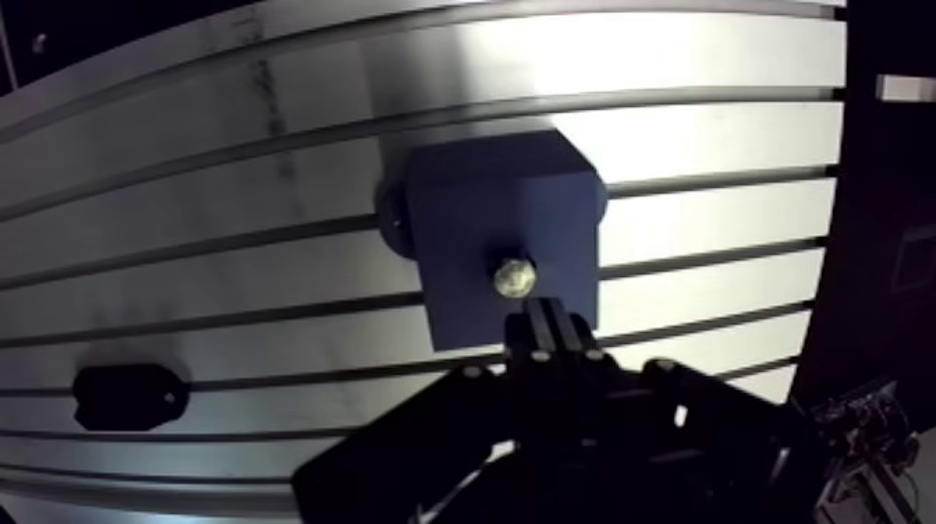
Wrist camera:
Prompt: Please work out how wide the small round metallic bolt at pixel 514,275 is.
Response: Probably around 17 mm.

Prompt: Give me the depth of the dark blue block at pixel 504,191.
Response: Its depth is about 202 mm.

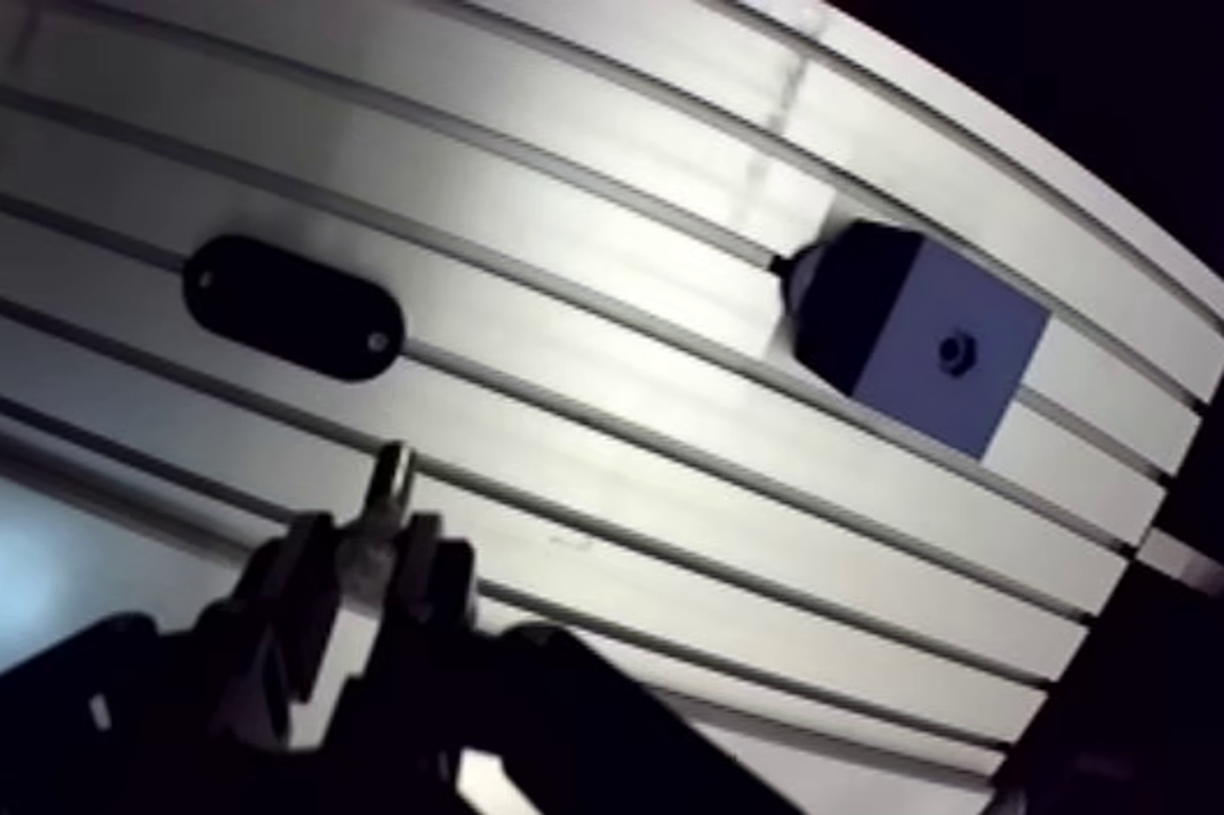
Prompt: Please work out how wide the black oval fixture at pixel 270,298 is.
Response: Probably around 44 mm.

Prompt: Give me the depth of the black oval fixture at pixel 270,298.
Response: Its depth is about 368 mm.

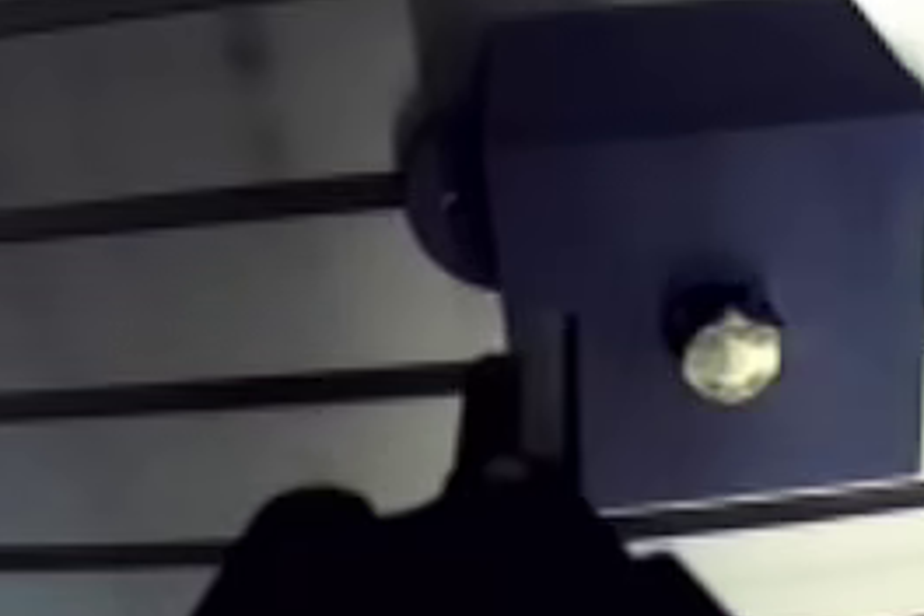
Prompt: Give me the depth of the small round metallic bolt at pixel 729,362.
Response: Its depth is about 224 mm.

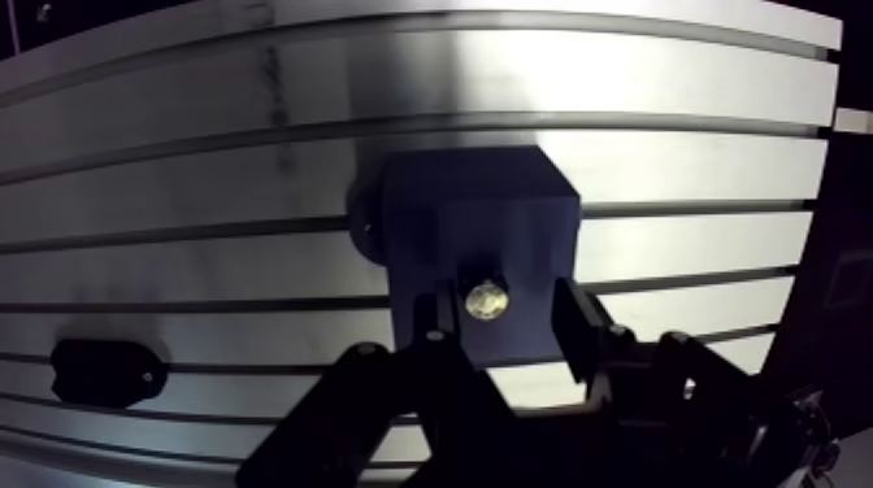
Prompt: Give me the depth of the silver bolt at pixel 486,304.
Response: Its depth is about 186 mm.

